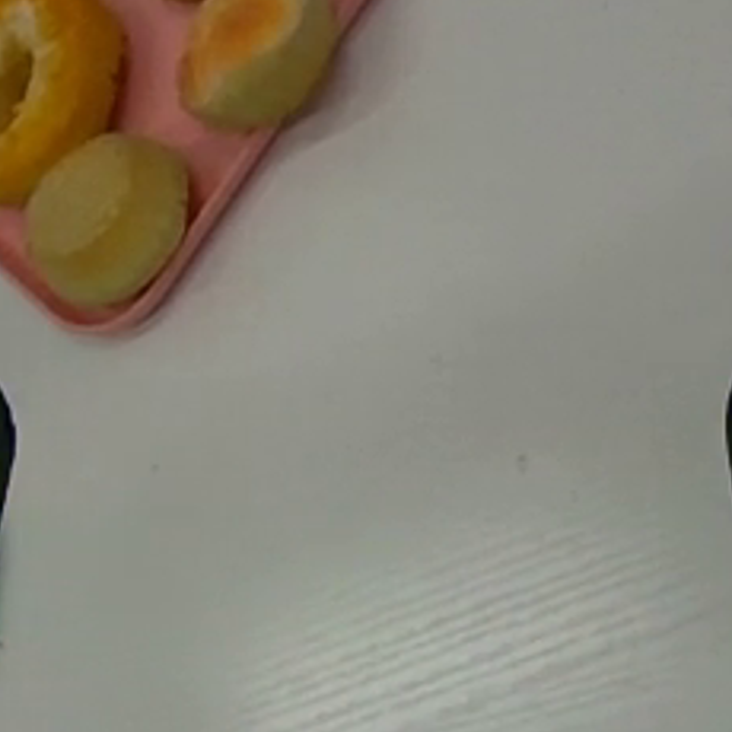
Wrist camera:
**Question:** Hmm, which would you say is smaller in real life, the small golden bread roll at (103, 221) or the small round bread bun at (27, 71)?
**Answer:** small golden bread roll

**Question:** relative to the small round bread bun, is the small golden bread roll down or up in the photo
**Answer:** down

